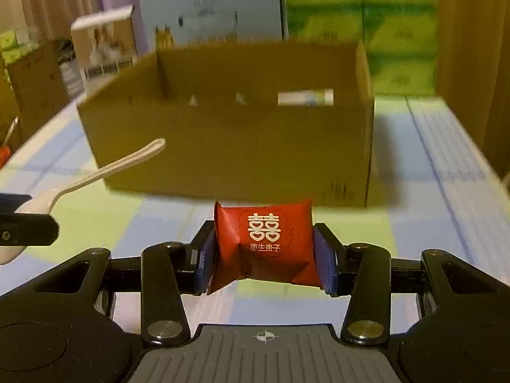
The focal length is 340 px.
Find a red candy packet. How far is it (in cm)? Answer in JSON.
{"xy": [264, 242], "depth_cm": 10.7}
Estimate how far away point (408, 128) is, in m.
0.494
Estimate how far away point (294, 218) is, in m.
0.110
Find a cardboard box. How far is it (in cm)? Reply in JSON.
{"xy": [233, 144], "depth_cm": 34.6}
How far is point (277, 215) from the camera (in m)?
0.110
